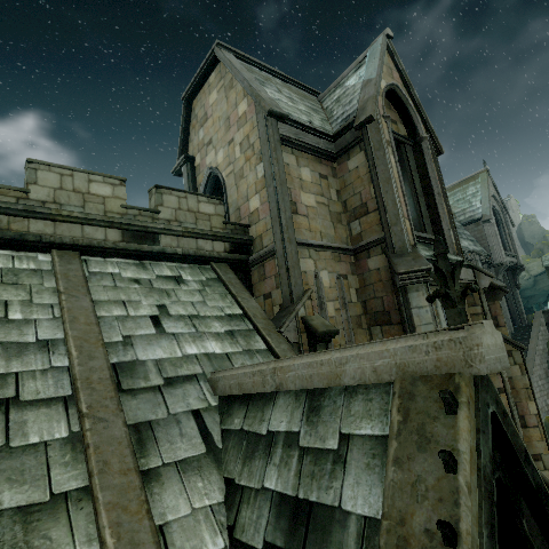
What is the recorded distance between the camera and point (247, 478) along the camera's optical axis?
496 centimetres

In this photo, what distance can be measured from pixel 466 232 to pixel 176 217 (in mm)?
29685

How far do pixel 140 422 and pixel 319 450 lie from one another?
304cm

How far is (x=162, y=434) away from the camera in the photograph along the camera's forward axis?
568 cm

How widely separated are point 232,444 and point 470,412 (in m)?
3.79

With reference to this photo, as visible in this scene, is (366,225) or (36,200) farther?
(366,225)

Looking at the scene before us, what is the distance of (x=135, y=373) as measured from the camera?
652 centimetres

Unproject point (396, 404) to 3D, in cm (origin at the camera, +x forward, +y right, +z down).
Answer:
(357, 121, 129)

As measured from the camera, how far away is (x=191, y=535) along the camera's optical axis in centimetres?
458

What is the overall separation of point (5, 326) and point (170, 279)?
12.8 ft

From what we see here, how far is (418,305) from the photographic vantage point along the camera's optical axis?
9.94 metres

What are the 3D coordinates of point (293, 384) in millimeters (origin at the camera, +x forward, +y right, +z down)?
(5005, 264, 1525)

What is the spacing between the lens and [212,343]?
8.01 m

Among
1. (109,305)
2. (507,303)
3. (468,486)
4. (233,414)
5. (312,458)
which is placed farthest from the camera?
(507,303)

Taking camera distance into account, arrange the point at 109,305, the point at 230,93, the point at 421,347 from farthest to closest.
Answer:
the point at 230,93
the point at 109,305
the point at 421,347

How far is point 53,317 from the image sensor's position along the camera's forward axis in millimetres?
6972

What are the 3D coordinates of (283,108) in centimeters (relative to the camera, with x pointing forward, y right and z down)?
(1215, 29, -544)

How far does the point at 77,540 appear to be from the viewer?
412cm

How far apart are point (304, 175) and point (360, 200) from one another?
6.70ft

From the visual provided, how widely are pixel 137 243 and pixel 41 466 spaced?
20.2 feet

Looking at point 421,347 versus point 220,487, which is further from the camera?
point 220,487

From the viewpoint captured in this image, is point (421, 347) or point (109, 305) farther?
point (109, 305)

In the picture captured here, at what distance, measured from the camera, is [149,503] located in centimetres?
460
